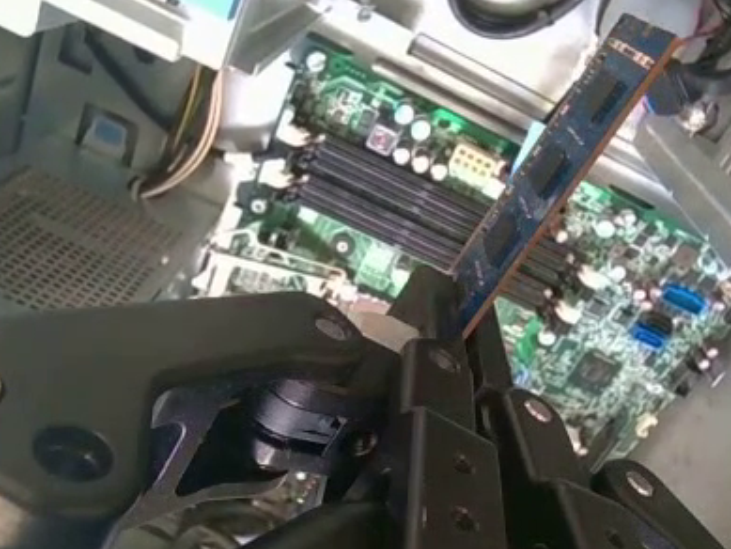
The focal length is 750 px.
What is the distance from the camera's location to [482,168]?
33.1cm

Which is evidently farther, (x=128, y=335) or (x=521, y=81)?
(x=521, y=81)

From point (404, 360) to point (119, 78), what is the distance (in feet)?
0.92

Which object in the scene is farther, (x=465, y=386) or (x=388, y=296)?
(x=388, y=296)

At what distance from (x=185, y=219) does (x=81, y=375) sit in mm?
275

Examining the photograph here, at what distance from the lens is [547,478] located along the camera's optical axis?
0.10 metres

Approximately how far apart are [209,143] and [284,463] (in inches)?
10.24

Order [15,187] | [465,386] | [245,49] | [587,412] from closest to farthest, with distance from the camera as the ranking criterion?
[465,386]
[245,49]
[15,187]
[587,412]

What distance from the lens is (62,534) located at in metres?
0.07

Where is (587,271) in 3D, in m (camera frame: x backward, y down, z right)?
(-0.339, -0.001, 0.103)

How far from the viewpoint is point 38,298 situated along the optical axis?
10.20 inches

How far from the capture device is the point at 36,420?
0.239 ft

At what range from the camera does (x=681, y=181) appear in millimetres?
271

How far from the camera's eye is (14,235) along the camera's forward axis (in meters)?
0.28

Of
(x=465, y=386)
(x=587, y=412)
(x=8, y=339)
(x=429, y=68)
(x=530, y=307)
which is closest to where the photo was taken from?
(x=8, y=339)

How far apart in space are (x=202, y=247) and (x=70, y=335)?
0.26 m

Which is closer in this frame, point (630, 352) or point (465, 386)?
point (465, 386)

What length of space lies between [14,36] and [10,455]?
0.31 metres

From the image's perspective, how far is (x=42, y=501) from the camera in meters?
0.07

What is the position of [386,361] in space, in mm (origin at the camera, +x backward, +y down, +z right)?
(-119, 14, 3)

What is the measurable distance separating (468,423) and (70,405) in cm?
5.5

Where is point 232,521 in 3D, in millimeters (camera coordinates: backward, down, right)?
(-366, 123, -66)

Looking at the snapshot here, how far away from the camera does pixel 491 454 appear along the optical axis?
0.311 feet
